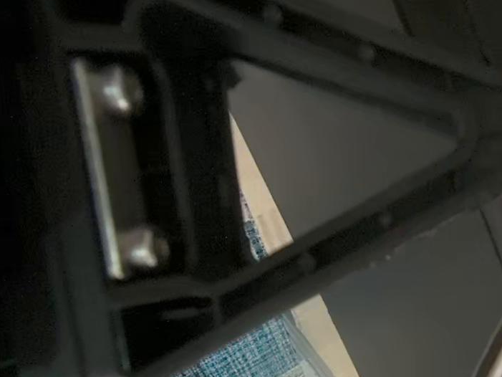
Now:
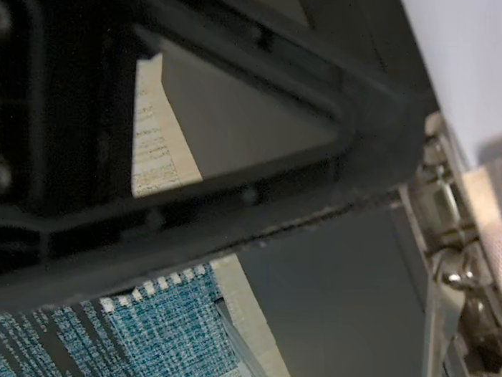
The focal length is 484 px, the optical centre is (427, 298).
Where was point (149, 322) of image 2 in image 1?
hidden
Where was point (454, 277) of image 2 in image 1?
moved
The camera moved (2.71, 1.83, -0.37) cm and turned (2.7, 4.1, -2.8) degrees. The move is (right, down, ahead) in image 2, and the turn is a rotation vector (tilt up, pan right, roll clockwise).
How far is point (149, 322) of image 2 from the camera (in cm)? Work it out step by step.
Same point in image 1: hidden, so can't triangulate
Depth by eye ≈ 54.2 cm
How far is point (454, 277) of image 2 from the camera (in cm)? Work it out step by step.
Same point in image 1: it moved, so can't triangulate
Depth by eye ≈ 10.3 cm
